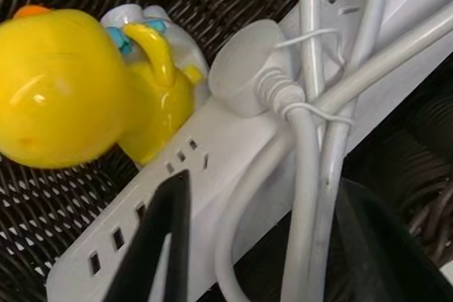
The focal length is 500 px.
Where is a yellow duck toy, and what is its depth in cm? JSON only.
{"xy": [59, 87], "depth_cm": 15.7}
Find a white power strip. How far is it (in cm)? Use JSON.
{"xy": [228, 146], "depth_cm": 16.7}
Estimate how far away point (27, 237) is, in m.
0.234
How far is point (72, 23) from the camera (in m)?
0.163
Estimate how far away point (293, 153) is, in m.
0.152
